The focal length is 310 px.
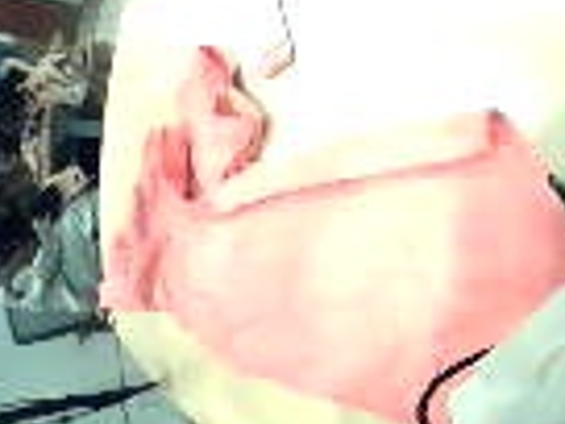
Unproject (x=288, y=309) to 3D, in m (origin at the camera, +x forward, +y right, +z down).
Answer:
(0.276, 0.003, 0.086)

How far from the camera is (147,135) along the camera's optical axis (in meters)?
0.47

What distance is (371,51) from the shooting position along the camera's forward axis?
21.8cm

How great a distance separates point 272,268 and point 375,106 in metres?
0.17

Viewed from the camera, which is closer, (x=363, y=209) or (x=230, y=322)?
(x=363, y=209)

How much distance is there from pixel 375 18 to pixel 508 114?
5.11 inches

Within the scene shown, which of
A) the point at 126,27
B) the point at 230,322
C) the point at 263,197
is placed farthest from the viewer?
the point at 126,27

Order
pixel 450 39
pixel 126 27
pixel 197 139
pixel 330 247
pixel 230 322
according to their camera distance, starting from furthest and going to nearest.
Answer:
1. pixel 126 27
2. pixel 197 139
3. pixel 230 322
4. pixel 330 247
5. pixel 450 39

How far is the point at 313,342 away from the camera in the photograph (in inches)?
10.43

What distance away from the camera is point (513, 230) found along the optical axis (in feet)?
0.49

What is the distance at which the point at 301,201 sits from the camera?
26.1cm

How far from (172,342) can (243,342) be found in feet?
0.87

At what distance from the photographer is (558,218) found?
13.5 cm

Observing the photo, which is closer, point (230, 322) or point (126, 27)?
point (230, 322)

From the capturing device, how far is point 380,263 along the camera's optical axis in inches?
8.57

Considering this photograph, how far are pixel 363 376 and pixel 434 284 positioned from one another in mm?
108

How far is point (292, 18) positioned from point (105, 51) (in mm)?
3071

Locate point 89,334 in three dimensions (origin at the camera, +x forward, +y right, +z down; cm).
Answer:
(157.0, -106.5, 67.2)

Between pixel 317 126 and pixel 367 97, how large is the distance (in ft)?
0.17

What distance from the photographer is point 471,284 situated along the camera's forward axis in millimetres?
172

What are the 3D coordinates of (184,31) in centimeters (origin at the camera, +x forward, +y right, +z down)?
(40.4, -15.0, -24.9)

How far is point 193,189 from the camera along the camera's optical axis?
378mm

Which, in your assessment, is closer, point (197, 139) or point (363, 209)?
point (363, 209)
